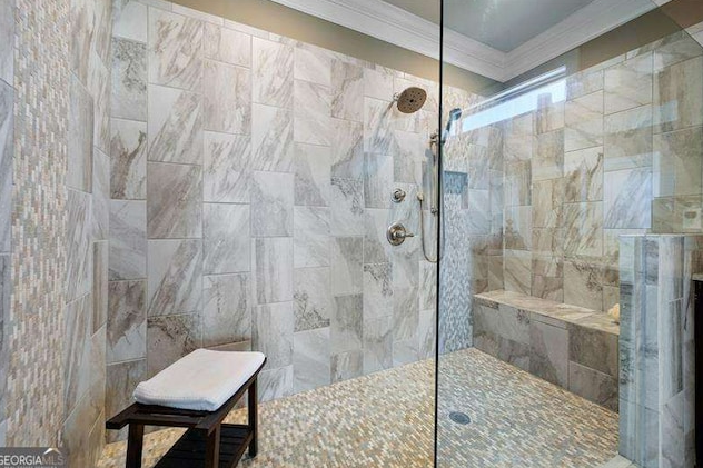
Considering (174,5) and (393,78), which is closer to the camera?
(174,5)

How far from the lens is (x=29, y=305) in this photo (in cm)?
72

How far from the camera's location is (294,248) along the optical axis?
5.81 feet

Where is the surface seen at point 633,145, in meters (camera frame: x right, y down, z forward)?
(1.61, -0.51, 1.66)

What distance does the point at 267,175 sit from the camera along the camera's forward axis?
1.68m

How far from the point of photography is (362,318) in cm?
200

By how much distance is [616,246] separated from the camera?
5.02 feet

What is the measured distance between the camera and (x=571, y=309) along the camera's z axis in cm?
181

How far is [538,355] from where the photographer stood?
1.78 metres

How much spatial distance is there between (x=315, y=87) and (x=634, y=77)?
6.13ft

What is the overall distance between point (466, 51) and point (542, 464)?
7.04 feet

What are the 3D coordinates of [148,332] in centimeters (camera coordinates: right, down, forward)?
(-99, 48, 142)

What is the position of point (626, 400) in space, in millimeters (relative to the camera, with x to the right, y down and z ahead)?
(1194, 725, 1267)

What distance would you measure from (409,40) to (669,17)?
1.44m

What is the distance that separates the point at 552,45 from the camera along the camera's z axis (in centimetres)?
191

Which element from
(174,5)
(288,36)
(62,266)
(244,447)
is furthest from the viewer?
(288,36)

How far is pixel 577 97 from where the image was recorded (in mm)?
1850

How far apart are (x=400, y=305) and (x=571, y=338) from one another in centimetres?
102

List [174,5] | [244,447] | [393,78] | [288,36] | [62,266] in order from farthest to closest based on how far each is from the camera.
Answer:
[393,78]
[288,36]
[174,5]
[244,447]
[62,266]

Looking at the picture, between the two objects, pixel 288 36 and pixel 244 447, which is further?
pixel 288 36

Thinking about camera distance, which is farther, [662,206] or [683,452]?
[662,206]

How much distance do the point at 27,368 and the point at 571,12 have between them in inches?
119

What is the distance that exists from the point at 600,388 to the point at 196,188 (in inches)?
94.3
